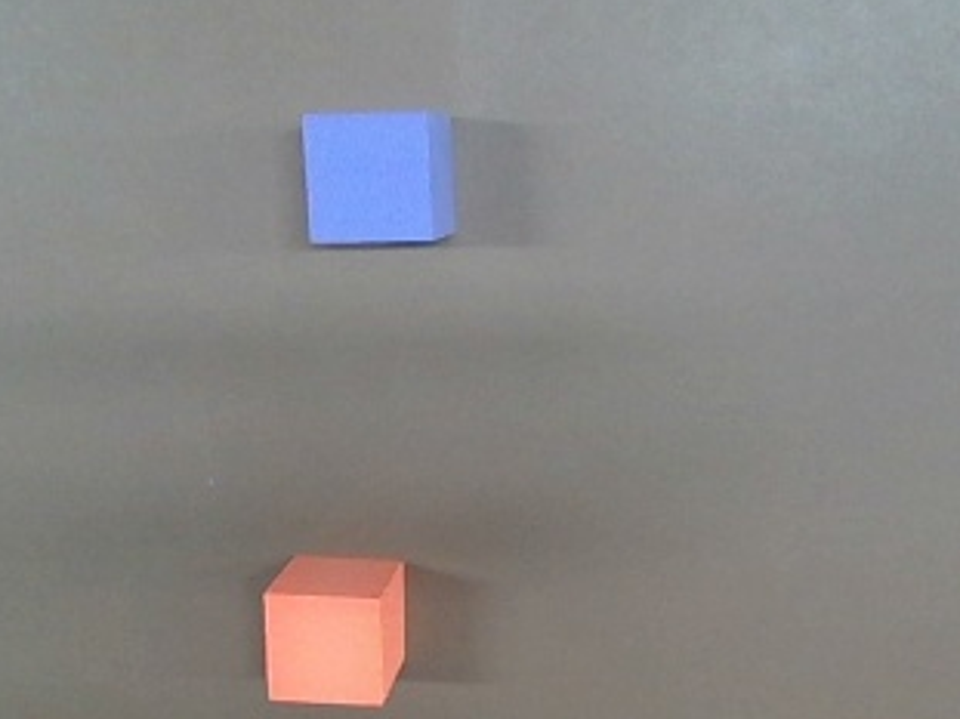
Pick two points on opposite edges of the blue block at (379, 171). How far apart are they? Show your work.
True size ≈ 6.0 cm
Edge pixels: (377, 114), (382, 243)
Size in pixels = √((382 - 377)² + (243 - 114)²) = 129 px
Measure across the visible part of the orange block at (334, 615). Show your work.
True size ≈ 7.6 cm
Edge pixels: (334, 560), (334, 702)
Size in pixels = 702 - 560 = 142 px
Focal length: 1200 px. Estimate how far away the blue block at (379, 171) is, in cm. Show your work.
Distance = focal length · true size / size in pixels = 1200 · 6.0 / 129 = 55.8 cm
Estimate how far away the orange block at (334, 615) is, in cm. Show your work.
Distance = focal length · true size / size in pixels = 1200 · 7.6 / 142 = 64.2 cm
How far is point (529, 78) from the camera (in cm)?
59.8
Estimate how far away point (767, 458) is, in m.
0.636
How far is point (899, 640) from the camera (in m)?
0.655
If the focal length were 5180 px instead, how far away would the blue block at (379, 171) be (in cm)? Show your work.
Distance = focal length · true size / size in pixels = 5180 · 6.0 / 129 = 240.9 cm
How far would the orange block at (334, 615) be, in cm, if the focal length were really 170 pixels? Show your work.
Distance = focal length · true size / size in pixels = 170 · 7.6 / 142 = 9.1 cm
